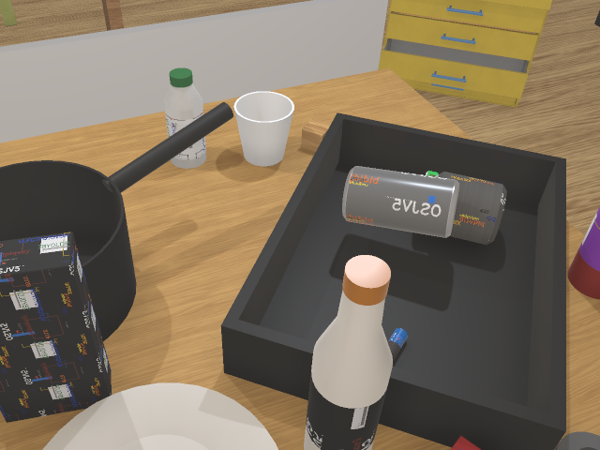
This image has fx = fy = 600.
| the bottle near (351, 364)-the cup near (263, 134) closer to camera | The bottle |
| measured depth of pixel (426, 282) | 70.5 centimeters |
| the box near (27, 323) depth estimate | 47.1 centimeters |
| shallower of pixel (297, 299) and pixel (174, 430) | Pixel (174, 430) |
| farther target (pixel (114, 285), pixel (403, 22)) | Pixel (403, 22) |
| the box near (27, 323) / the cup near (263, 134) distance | 43.6 centimeters |
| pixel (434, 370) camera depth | 61.5 centimeters |
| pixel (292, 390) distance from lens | 58.2 centimeters |
